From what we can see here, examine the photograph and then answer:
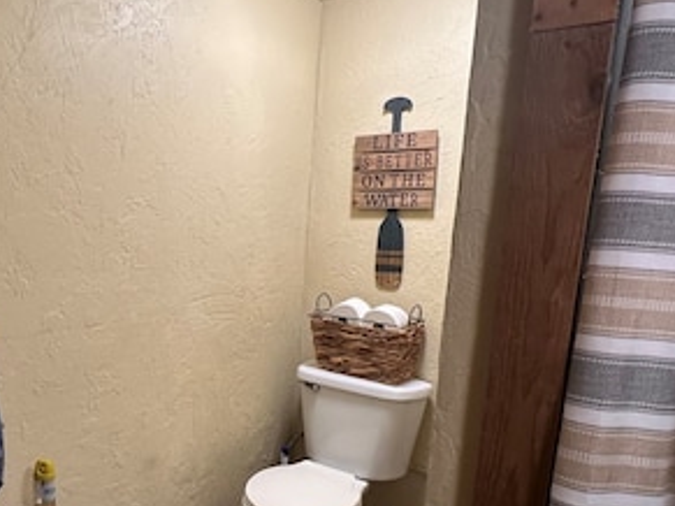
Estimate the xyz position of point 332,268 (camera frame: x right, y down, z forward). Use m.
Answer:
(-0.05, 0.07, 2.42)

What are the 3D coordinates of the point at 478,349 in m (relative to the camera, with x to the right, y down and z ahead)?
(0.18, 0.14, 0.88)

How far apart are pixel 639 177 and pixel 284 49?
5.53ft

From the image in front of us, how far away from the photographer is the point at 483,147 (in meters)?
0.88

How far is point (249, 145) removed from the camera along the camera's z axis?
6.82 ft

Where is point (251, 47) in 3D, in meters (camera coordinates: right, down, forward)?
(-0.33, -0.71, 2.05)

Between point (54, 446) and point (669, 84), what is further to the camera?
point (54, 446)

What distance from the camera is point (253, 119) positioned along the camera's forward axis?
209 cm

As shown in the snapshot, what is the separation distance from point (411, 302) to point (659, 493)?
4.78 ft

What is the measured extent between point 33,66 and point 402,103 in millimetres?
1350

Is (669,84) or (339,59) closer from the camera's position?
(669,84)

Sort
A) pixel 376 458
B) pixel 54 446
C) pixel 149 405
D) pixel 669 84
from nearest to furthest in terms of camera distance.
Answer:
1. pixel 669 84
2. pixel 54 446
3. pixel 149 405
4. pixel 376 458

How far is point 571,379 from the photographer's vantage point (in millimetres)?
782

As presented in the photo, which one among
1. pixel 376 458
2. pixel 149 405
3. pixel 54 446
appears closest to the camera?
pixel 54 446

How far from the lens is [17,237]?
1.28 metres

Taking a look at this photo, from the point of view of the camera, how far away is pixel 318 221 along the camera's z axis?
2448 millimetres

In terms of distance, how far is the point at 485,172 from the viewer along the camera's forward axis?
0.88 metres

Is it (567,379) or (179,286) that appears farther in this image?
(179,286)

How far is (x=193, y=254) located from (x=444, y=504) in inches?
47.2

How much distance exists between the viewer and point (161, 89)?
1.68m

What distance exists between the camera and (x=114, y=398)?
1.57 metres

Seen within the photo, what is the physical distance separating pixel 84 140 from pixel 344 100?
120 cm

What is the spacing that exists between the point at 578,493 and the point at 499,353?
0.19 meters
